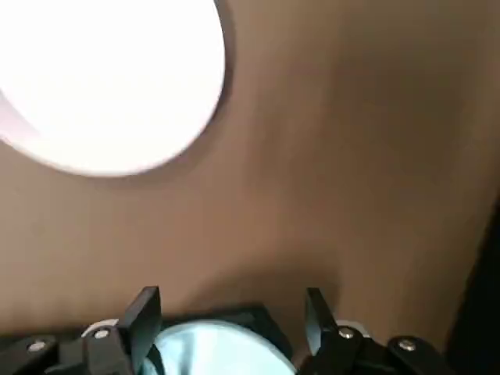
Please report the left/right offset of the white plate @ column 112, row 83 from the gripper.
Options: 0.102 meters to the right | 0.102 meters to the left
0.102 meters to the left
find the forward offset of the white plate @ column 112, row 83 from the fingertips along the approach axis
Options: 0.068 meters | 0.098 meters
0.098 meters
